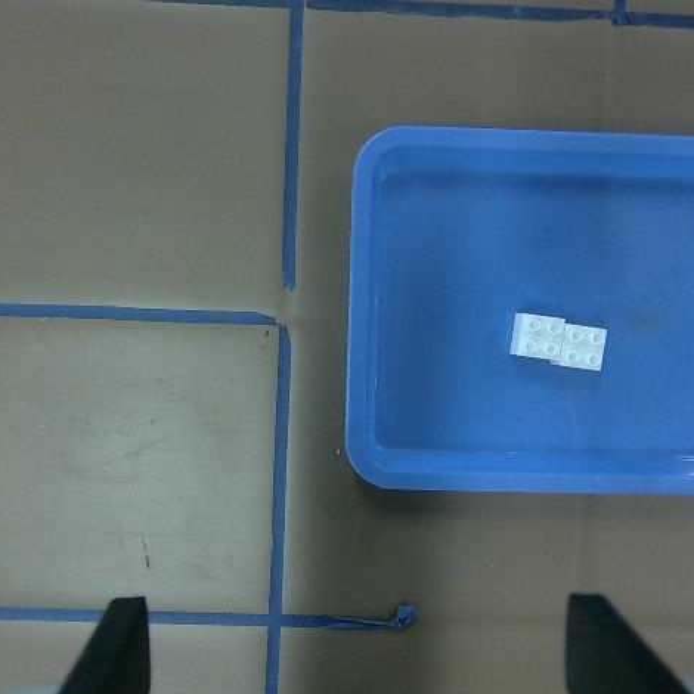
> Find the left/right offset of the block at (538, 332) relative to the tips of the gripper.
Close to 6.3 inches to the right.
> Looking at this wrist-camera photo, should the end effector go up or down to be pointed right at the block at (538, 332)?
Up, toward the block at (538, 332).
> Along the approach axis only, how far from the fingertips to the block at (538, 332)?
14.4 inches ahead.
